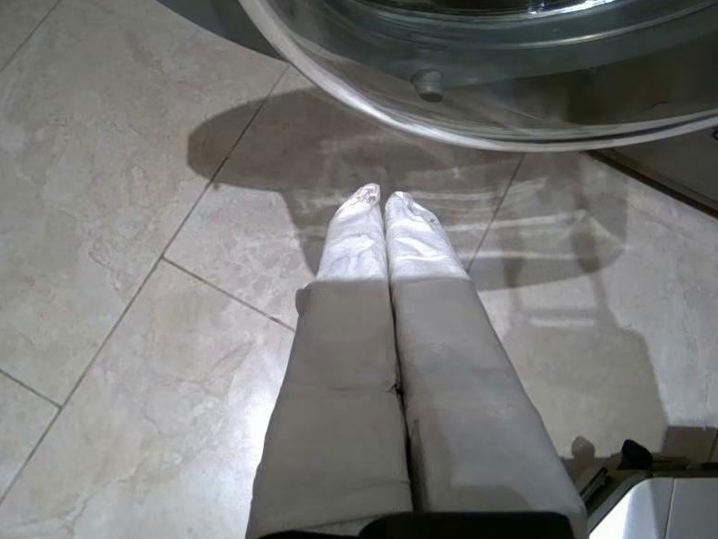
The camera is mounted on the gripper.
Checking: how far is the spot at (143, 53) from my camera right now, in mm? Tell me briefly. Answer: About 821 mm from the camera.
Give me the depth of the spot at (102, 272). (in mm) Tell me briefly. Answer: Maybe 729 mm.
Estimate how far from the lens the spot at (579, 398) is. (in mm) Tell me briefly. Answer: It's roughly 725 mm from the lens.
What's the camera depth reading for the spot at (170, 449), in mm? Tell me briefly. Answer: Somewhere near 676 mm.
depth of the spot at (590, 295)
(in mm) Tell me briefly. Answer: Estimated at 763 mm.
